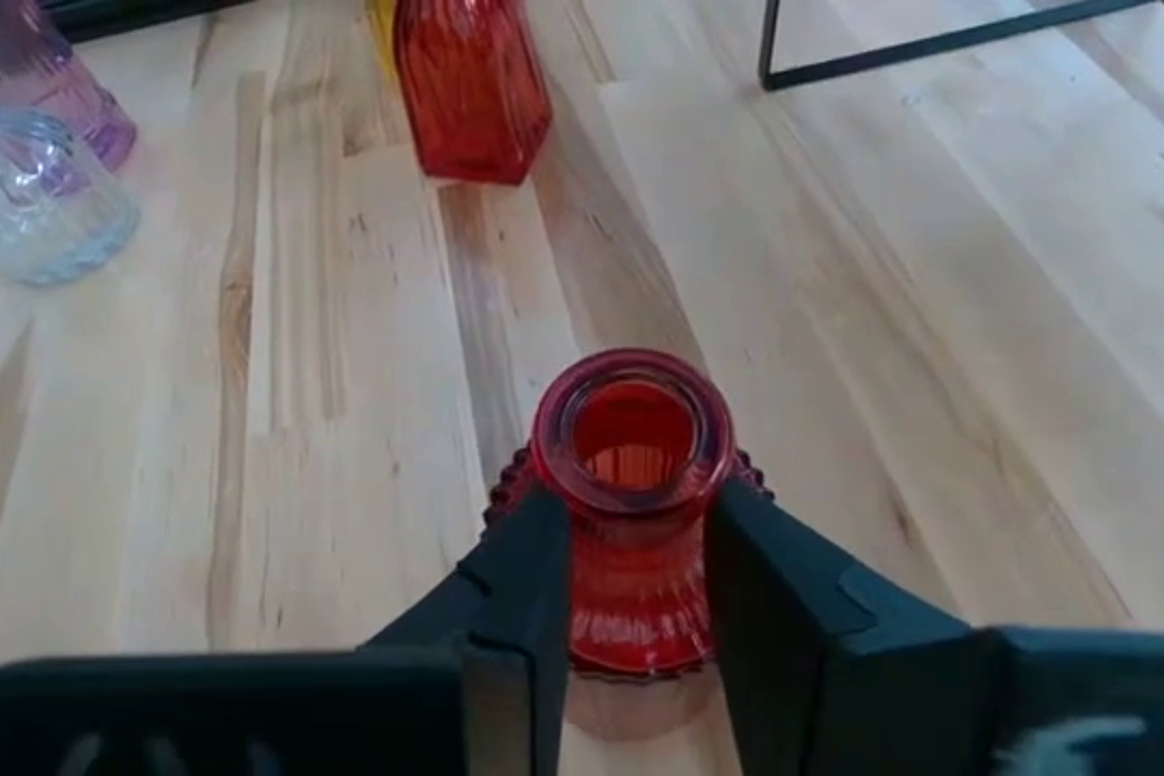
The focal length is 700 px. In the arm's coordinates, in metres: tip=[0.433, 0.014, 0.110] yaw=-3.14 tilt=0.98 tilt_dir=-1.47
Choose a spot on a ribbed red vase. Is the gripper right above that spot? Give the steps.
Ribbed red vase: pixel (626, 518)
Going straight down, the gripper lands at: (637, 506)
Gap right in the image ≈ -0.001 m
Gap up in the image ≈ -0.005 m
Image right, in the arm's axes = (cos(yaw), sin(yaw)) = (cos(-3.14), sin(-3.14)) = (-1.000, -0.002)
Image up, in the arm's axes = (-sin(yaw), cos(yaw)) = (0.002, -1.000)
Move = gap right × image right + gap up × image up = -0.001 × (-1.000, -0.002) + (-0.005) × (0.002, -1.000) = (0.001, 0.005) m
Target = tip + move = (0.433, 0.014) + (0.001, 0.005) = (0.434, 0.019) m
Length of the move = √(0.001² + 0.005²) = 0.005 m
Lined up (within 0.02 m)? 0.005 < 0.02, so yes
